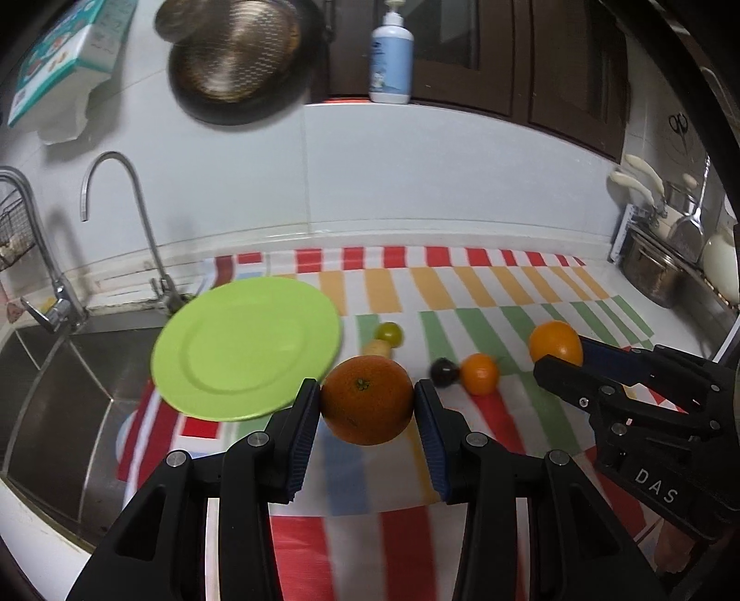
> Locate the dark plum and estimate the distance from the camera (centimeters).
(x=443, y=372), 24.4 cm
> What depth would a depth sensor at the camera report for the small orange at (x=480, y=373)?
23.3 cm
